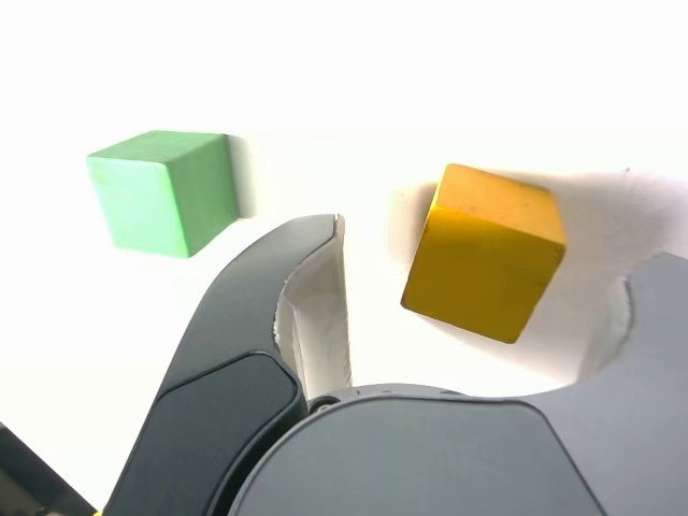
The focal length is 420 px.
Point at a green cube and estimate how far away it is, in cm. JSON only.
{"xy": [163, 183], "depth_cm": 15.1}
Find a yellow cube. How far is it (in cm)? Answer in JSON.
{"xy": [490, 252], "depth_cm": 12.1}
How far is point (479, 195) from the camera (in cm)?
13.2
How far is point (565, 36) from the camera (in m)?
0.125
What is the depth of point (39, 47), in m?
0.182
